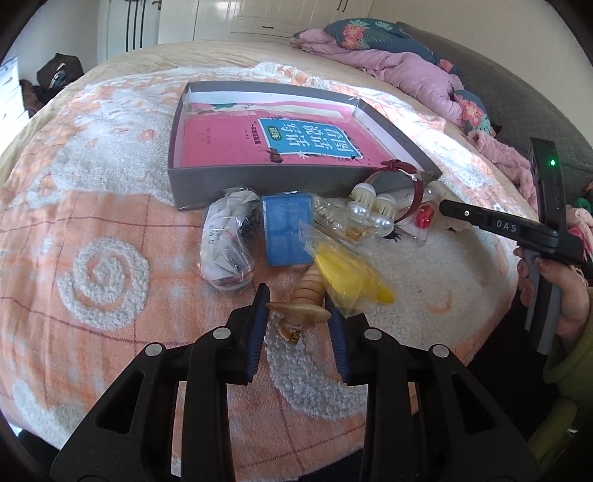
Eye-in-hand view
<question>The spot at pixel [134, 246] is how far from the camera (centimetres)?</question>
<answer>approximately 12.7 centimeters</answer>
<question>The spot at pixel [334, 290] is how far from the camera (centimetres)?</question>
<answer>approximately 10.3 centimeters</answer>
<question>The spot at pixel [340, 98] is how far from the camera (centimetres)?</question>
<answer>approximately 35.0 centimeters</answer>
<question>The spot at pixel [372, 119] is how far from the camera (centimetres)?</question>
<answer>approximately 34.4 centimeters</answer>
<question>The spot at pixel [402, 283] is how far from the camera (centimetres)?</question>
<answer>approximately 16.3 centimeters</answer>
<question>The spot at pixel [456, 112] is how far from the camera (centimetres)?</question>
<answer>approximately 76.6 centimeters</answer>
